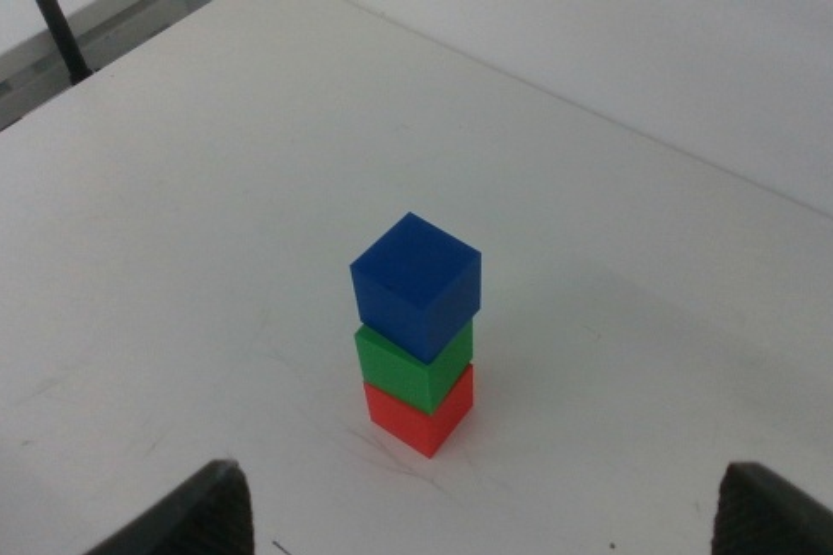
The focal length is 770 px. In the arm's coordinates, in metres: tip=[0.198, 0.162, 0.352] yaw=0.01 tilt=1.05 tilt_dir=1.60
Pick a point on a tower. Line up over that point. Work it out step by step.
Tower: at (413, 344)
Going straight down, the gripper lands: below the picture
Gap right in the picture ~ -0.029 m
Gap up in the picture ~ 0.199 m
Picture right, in the arm's axes = (cos(yaw), sin(yaw)) = (cos(0.01), sin(0.01)) = (1.000, 0.010)
Picture up, in the arm's axes = (-sin(yaw), cos(yaw)) = (-0.010, 1.000)
Move = gap right * picture right + gap up * picture up = -0.029 * (1.000, 0.010) + 0.199 * (-0.010, 1.000) = (-0.031, 0.199) m
New position = tip + move = (0.198, 0.162) + (-0.031, 0.199) = (0.167, 0.361) m
Distance to move = sqrt((-0.031)**2 + 0.199**2) = 0.201 m
Lined up before the move (within 0.02 m)? 0.201 >= 0.02, so no
